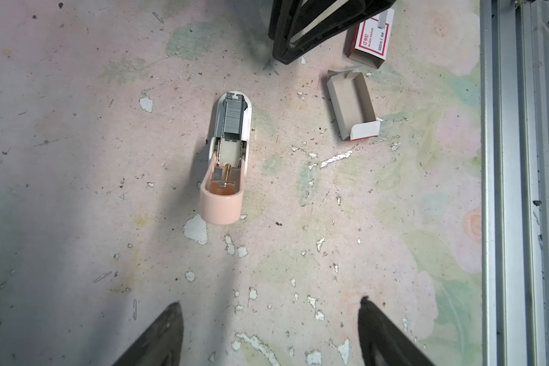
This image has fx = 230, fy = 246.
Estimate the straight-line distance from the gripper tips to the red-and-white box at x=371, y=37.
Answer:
22.1 centimeters
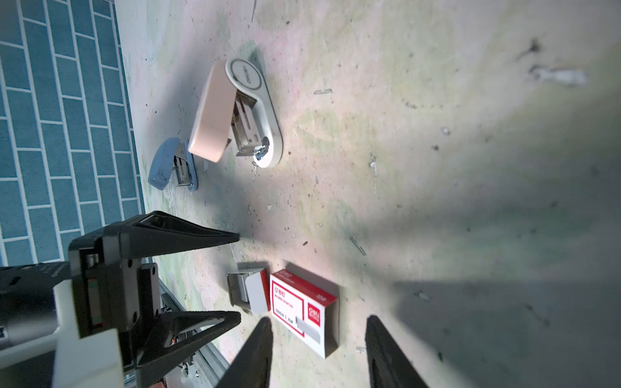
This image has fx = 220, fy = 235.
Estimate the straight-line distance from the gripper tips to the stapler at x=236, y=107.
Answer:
12.4 centimeters
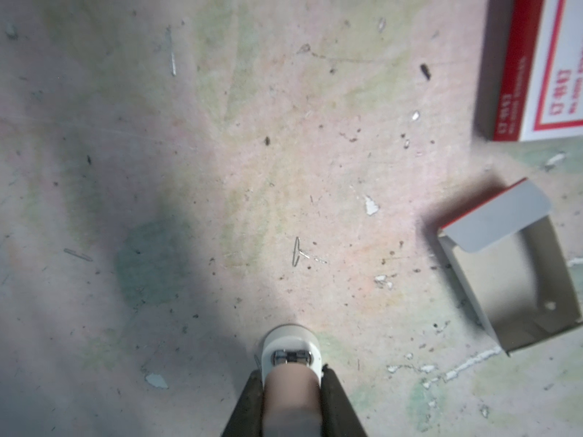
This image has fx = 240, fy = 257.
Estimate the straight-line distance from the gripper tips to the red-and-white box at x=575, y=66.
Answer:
12.4 centimeters
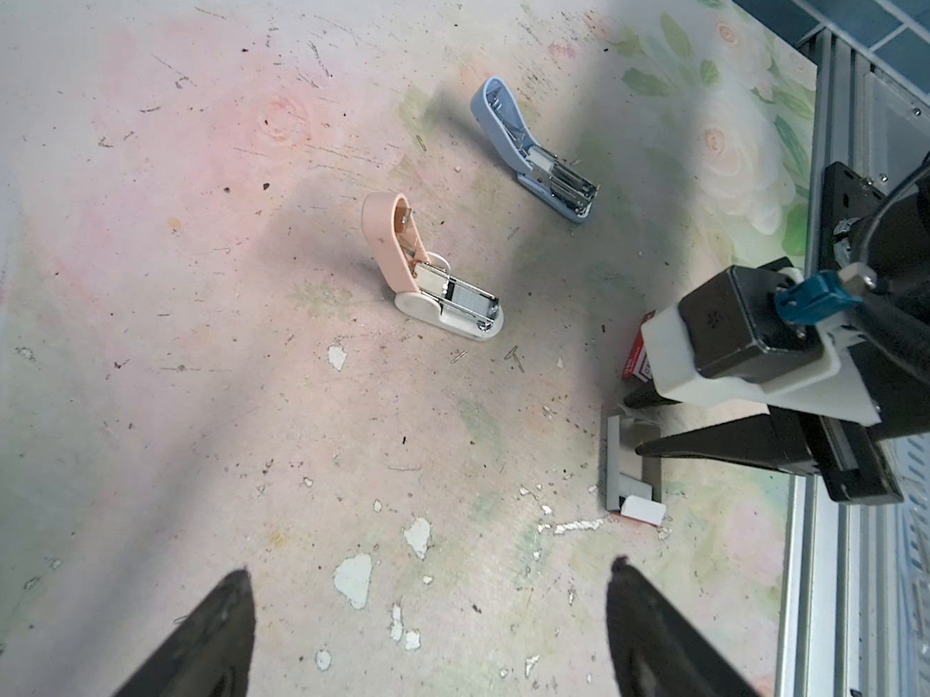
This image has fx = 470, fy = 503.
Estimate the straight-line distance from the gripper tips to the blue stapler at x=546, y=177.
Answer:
28.3 centimeters
